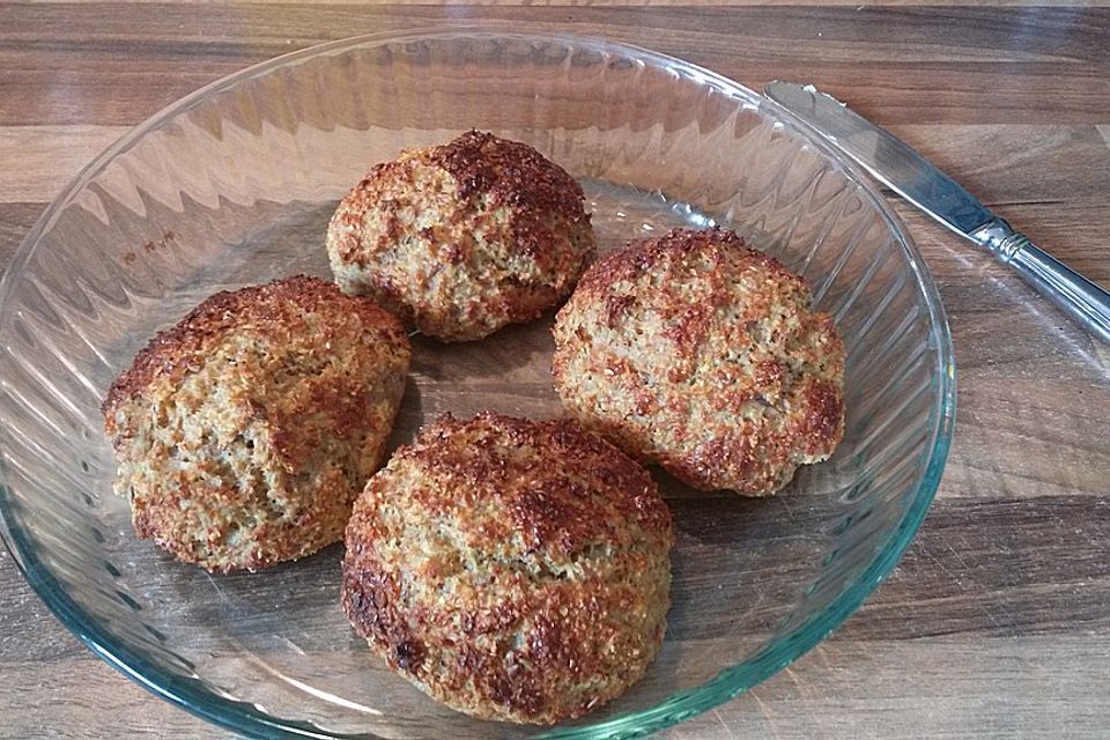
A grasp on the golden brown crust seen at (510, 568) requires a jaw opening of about 90 mm.
